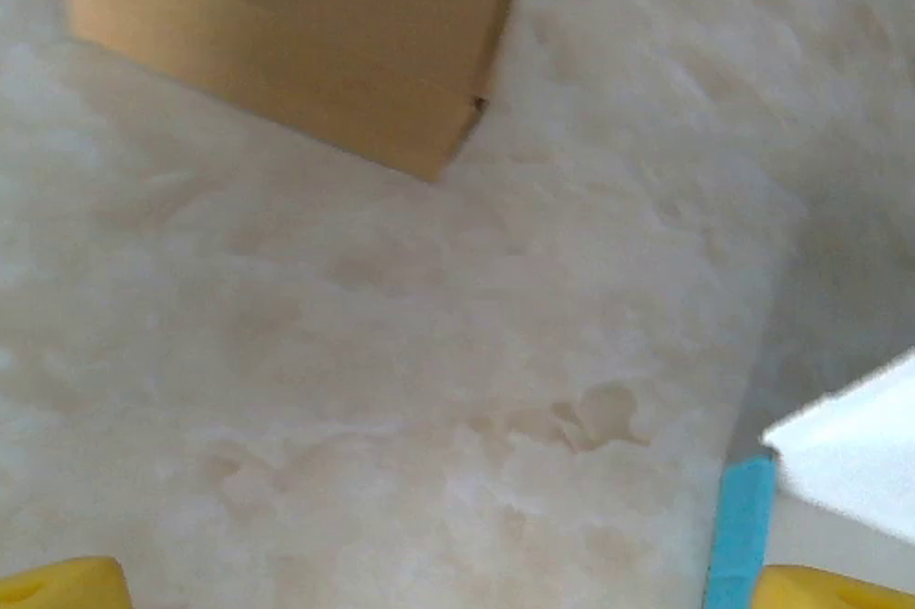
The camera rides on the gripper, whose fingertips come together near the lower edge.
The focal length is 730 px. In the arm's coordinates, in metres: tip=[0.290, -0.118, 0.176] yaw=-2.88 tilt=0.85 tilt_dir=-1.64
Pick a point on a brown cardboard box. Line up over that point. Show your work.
Brown cardboard box: pixel (341, 11)
Spot straight below the gripper: (267, 589)
Gap right in the picture ≈ 0.002 m
Gap up in the picture ≈ 0.188 m
Picture right, in the arm's axes = (cos(yaw), sin(yaw)) = (cos(-2.88), sin(-2.88)) = (-0.966, -0.259)
Picture up, in the arm's axes = (-sin(yaw), cos(yaw)) = (0.259, -0.966)
Move = gap right × picture right + gap up × picture up = 0.002 × (-0.966, -0.259) + 0.188 × (0.259, -0.966) = (0.047, -0.182) m
Target = tip + move = (0.290, -0.118) + (0.047, -0.182) = (0.337, -0.300) m
Length of the move = √(0.047² + (-0.182)²) = 0.188 m
Lined up already (within 0.02 m)? 0.188 ≥ 0.02, so no
